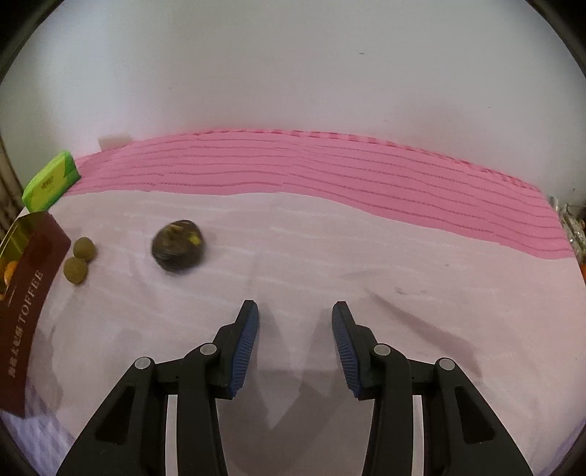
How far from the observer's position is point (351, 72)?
0.208 m

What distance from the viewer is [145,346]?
0.106 metres

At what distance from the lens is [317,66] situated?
210 millimetres

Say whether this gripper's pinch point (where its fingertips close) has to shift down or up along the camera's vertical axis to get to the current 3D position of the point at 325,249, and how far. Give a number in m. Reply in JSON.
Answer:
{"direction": "up", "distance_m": 0.036}

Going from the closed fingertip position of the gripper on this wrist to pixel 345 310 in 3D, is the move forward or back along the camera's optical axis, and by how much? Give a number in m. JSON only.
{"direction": "back", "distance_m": 0.023}

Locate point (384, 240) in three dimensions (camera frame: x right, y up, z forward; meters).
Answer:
(0.066, 0.006, 0.158)

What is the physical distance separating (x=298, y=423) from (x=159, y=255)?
0.424 ft

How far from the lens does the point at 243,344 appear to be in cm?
8.5

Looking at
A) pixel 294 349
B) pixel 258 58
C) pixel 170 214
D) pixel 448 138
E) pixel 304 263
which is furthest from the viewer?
pixel 448 138

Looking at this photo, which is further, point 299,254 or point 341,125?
point 341,125

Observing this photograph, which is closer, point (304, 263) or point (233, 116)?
point (304, 263)

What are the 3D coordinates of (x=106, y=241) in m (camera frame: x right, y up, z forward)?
(-0.180, 0.007, 0.159)

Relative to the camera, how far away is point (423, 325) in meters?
0.116

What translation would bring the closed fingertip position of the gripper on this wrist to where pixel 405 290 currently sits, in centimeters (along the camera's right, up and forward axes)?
(7.0, 0.9, 0.2)

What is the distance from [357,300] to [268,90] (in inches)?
10.74

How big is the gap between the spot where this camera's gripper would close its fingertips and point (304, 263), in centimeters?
3.1

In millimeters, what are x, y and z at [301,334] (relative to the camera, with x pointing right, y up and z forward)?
(4, -47, 115)

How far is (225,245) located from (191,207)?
61 mm

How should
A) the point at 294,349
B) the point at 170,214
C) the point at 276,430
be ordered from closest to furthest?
the point at 276,430 → the point at 294,349 → the point at 170,214

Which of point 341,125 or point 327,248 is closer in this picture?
point 327,248

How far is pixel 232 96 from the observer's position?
0.251 m

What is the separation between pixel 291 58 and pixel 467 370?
1.139ft

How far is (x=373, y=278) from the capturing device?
5.41 inches

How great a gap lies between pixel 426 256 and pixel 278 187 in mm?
136

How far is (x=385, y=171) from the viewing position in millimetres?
217

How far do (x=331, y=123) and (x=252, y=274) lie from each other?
0.235m

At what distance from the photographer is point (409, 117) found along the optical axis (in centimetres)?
23.4
